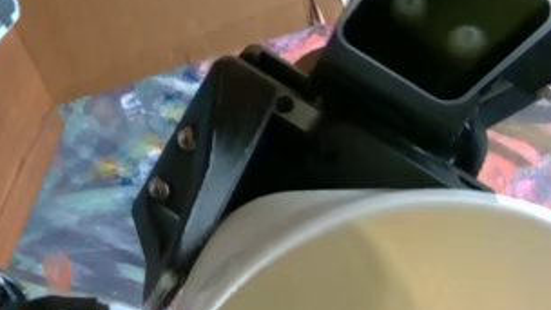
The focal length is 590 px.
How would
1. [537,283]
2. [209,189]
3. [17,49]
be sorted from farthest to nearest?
[17,49] → [209,189] → [537,283]

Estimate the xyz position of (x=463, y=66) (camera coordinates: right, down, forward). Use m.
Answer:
(0.051, -0.025, 0.178)

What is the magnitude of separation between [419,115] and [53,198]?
3.095 ft

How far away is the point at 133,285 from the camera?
112.9 cm

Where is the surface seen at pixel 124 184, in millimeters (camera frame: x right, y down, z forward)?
(-268, 51, 1014)

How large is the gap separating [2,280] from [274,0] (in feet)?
1.78

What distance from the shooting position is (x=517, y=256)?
0.11 m

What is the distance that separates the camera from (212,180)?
0.15 metres

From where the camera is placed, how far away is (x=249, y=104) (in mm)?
173

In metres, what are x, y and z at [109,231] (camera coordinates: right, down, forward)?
(-0.309, 0.142, 1.064)

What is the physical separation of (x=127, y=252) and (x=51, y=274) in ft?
0.56

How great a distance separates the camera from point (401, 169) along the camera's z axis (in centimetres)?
18.4

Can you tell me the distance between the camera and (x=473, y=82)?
180mm

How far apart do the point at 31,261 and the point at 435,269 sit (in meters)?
1.10

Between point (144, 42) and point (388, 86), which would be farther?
point (144, 42)

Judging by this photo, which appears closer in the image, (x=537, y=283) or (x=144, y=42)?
(x=537, y=283)

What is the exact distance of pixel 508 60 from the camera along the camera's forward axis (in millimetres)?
173

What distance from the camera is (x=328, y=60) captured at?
0.19 metres

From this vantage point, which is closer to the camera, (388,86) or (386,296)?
(386,296)

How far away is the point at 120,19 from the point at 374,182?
29.76 inches

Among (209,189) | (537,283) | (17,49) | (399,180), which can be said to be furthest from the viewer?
(17,49)

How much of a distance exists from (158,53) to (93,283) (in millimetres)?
506

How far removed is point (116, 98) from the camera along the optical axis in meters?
0.94
